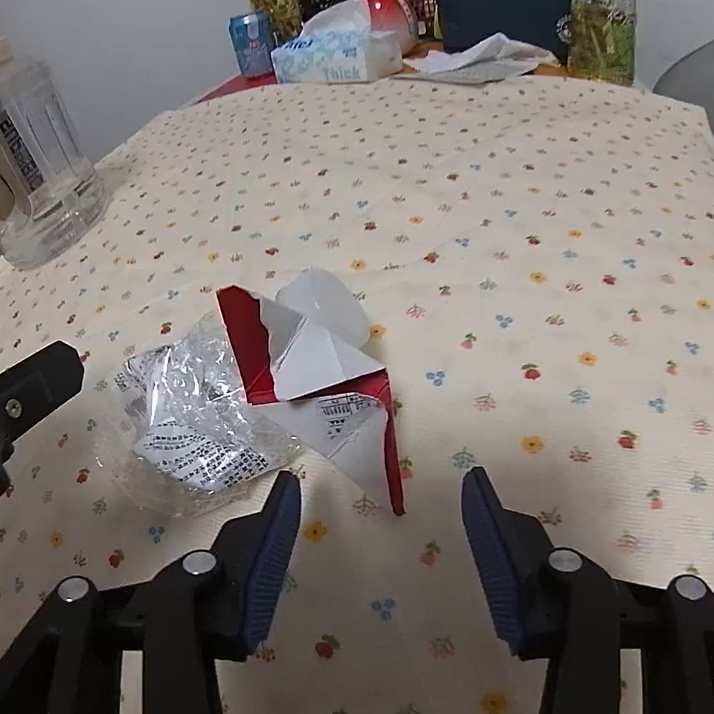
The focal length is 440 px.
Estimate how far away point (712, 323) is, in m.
0.17
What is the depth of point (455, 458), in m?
0.15
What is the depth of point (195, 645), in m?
0.05
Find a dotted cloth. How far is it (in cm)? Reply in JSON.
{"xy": [592, 327], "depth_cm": 17.6}
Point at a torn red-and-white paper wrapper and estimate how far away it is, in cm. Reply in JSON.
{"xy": [316, 386], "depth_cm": 13.0}
